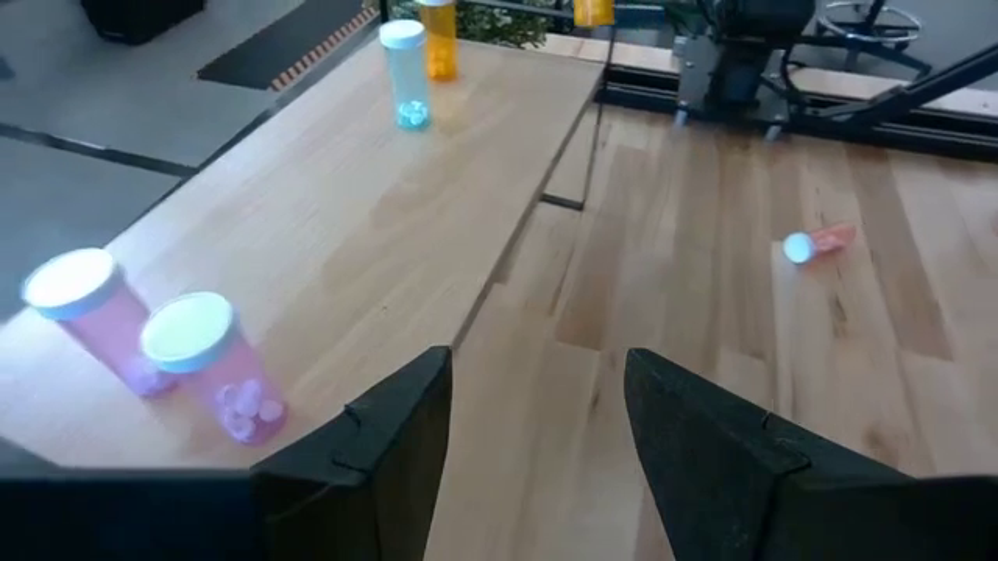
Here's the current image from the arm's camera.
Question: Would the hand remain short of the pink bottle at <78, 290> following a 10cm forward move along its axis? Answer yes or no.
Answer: no

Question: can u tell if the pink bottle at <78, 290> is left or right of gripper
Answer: left

